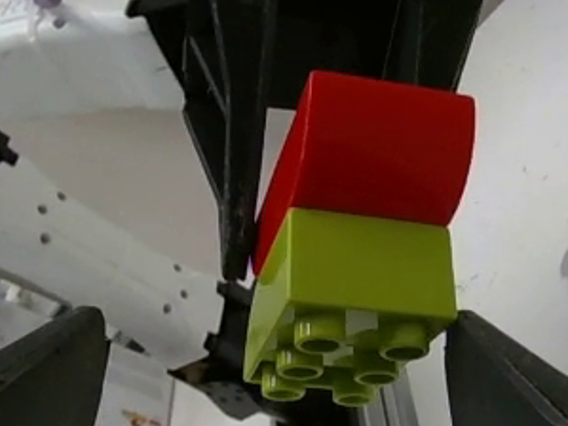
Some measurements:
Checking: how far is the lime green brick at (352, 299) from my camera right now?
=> 13.0 centimetres
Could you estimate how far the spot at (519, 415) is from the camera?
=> 9.3 centimetres
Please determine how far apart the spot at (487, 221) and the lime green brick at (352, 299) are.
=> 48.1 centimetres
